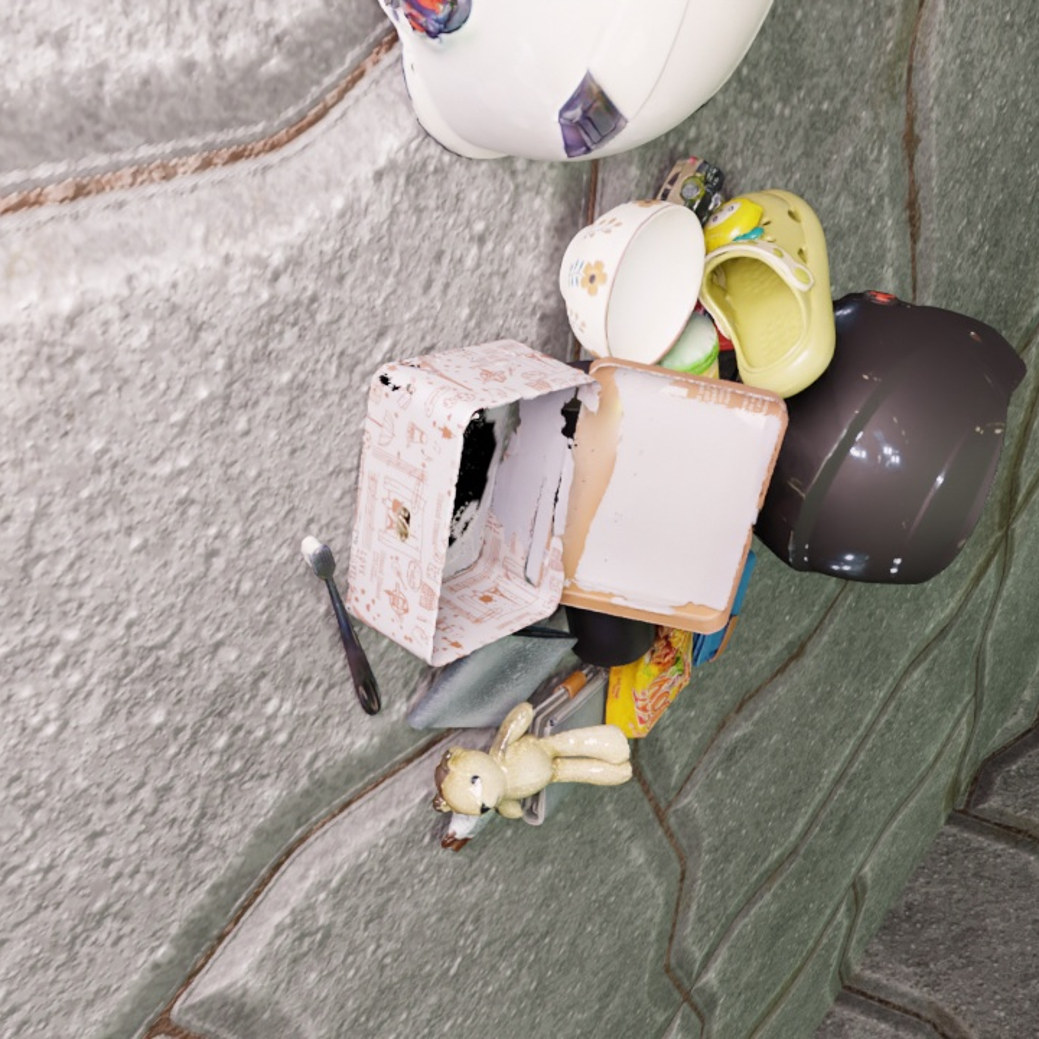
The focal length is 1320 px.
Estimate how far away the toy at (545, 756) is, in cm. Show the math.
Edge pixels: (435, 805), (628, 739)
Physical size ≈ 15.6 cm
Size in the image = √((628 − 435)² + (805 − 739)²) = 204 px
Distance = focal length × physical size / size in the image = 1320 × 15.6 / 204 = 100.9 cm
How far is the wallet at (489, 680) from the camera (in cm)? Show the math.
Edge pixels: (406, 722), (573, 644)
Physical size ≈ 13.5 cm
Size in the image = √((573 − 406)² + (722 − 644)²) = 184 px
Distance = focal length × physical size / size in the image = 1320 × 13.5 / 184 = 96.8 cm
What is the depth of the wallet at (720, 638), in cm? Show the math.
Edge pixels: (755, 566), (692, 664)
Physical size ≈ 11.1 cm
Size in the image = √((755 − 692)² + (664 − 566)²) = 117 px
Distance = focal length × physical size / size in the image = 1320 × 11.1 / 117 = 125.2 cm
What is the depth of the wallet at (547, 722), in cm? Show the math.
Edge pixels: (592, 665), (524, 821)
Physical size ≈ 14.3 cm
Size in the image = √((592 − 524)² + (821 − 665)²) = 170 px
Distance = focal length × physical size / size in the image = 1320 × 14.3 / 170 = 111.0 cm
